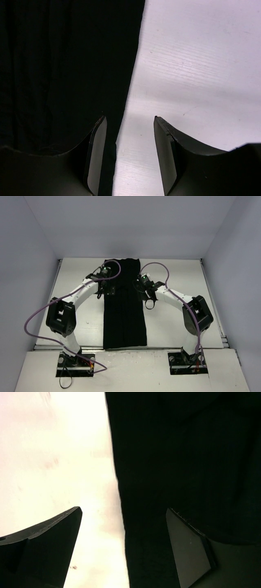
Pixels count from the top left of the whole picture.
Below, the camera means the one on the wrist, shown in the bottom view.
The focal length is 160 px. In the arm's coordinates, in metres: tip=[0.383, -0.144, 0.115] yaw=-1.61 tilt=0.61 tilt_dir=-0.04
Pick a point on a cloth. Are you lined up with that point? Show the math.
Cloth: at (183, 453)
Spot straight below the gripper: (125, 487)
Offset right in the image ≈ 0.079 m
Offset up in the image ≈ 0.049 m
Image right, in the arm's axes = (cos(yaw), sin(yaw)) = (cos(-1.61), sin(-1.61)) = (-0.039, -0.999)
Image up, in the arm's axes = (-sin(yaw), cos(yaw)) = (0.999, -0.039)
Move = offset right × image right + offset up × image up = 0.079 × (-0.039, -0.999) + 0.049 × (0.999, -0.039) = (0.046, -0.081) m
Goal = tip + move = (0.383, -0.144) + (0.046, -0.081) = (0.429, -0.225) m
Length of the move = √(0.046² + (-0.081)²) = 0.093 m
Lined up (within 0.02 m)? 0.093 ≥ 0.02, so no
